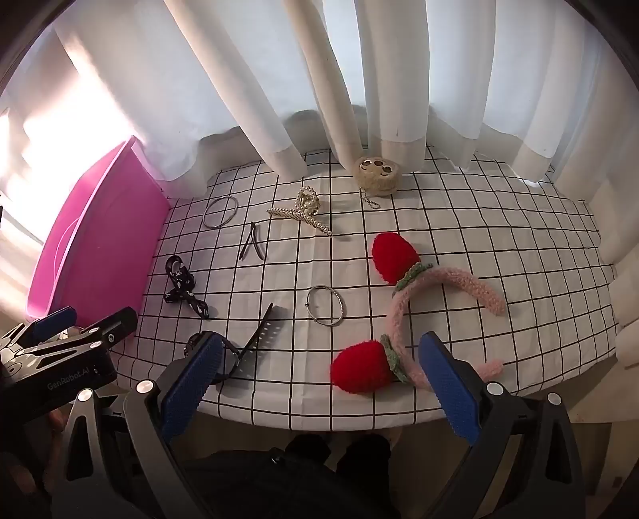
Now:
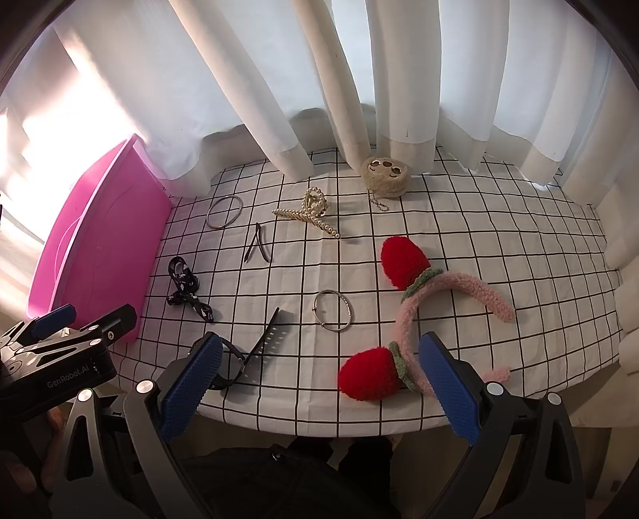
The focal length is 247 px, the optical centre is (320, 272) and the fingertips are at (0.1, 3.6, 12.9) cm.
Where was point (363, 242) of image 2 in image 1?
[355, 239]
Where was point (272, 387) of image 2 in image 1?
[266, 382]
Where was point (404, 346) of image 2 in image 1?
[395, 338]
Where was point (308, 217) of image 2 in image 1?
[302, 215]
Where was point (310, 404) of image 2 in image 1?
[304, 397]
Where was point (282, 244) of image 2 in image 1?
[276, 242]
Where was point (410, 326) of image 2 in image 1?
[401, 319]
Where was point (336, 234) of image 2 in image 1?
[328, 231]
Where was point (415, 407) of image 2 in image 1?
[408, 400]
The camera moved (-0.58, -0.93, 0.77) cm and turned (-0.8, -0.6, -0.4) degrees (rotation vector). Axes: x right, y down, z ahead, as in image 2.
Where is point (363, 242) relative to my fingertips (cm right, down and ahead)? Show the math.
Match in image 1: (355, 239)
Lens distortion: small
Corrected for the turn = (355, 239) rotated by (0.8, 0.6, 0.4) degrees = (358, 236)
Disparity in y = 236 - 242 = -6 px, too small to triangulate
Depth by eye ≈ 32.8 cm
Right of the camera = (x - centre x) * depth / focal length = (363 - 320) * 32.8 / 247 = 5.7 cm
Down from the camera = (y - centre y) * depth / focal length = (242 - 272) * 32.8 / 247 = -4.0 cm
From the fingertips = (right, down, depth) - fingertips = (5.7, -4.0, 32.8) - (0.1, 3.6, 12.9) = (5.6, -7.6, 19.9) cm
Is that point where the fingertips would close? no
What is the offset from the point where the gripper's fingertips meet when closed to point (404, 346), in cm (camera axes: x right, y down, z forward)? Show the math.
Match in image 1: (395, 338)
Lens distortion: too large to triangulate
Depth by eye ≈ 23.4 cm
Right of the camera ≈ 8.6 cm
Down from the camera ≈ 7.6 cm
From the fingertips = (right, down, depth) - fingertips = (8.6, 7.6, 23.4) - (0.1, 3.6, 12.9) = (8.5, 4.0, 10.5) cm
Is that point where the fingertips would close? no
